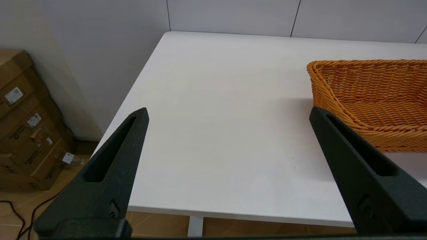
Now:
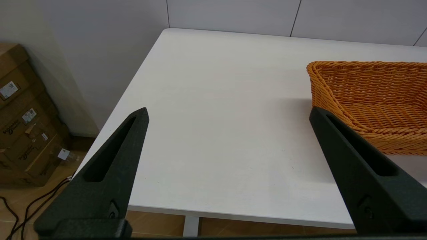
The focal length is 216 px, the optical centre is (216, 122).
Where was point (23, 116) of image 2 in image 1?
[28, 121]
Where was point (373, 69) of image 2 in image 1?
[374, 67]
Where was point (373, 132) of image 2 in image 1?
[374, 129]
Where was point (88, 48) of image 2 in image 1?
[91, 53]
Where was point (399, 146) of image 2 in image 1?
[401, 143]
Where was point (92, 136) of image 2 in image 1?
[96, 140]
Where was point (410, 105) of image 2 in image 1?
[412, 103]
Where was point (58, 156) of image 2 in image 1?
[63, 160]
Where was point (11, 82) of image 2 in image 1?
[16, 88]
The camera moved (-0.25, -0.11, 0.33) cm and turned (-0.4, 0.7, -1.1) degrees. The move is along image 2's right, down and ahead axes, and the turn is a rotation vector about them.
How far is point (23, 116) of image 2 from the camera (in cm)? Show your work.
Same point in image 1: (28, 121)
Lens distortion: small
Without the rotation = (28, 121) rotated by (0.4, -0.7, 1.1) degrees = (23, 116)
Parallax in x = 23 - 23 = 0 px, too small to triangulate
Depth: about 85.4 cm
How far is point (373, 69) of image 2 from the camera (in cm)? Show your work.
Same point in image 1: (374, 67)
Lens distortion: small
Without the rotation = (374, 67) rotated by (0.4, -0.7, 1.1) degrees = (371, 69)
Parallax in x = 371 - 373 = -2 px, too small to triangulate
Depth: about 40.8 cm
